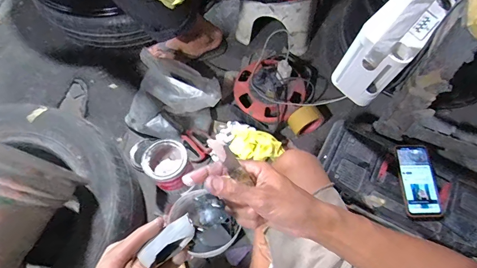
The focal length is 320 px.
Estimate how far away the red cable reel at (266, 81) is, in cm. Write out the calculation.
Edges: (232, 89), (313, 89)
Real span parallel to the image plane ≈ 22.2 cm
Apparent span = 313 - 232 = 81 px
Distance = focal length * real span / apparent span = 320 * 22.2 / 81 = 87.7 cm
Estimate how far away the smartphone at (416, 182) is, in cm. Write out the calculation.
Edges: (410, 145), (426, 218)
Real span parallel to the image plane ≈ 16.1 cm
Apparent span = sqrt((426 - 410)^2 + (218 - 145)^2) = 75 px
Distance = focal length * real span / apparent span = 320 * 16.1 / 75 = 68.7 cm
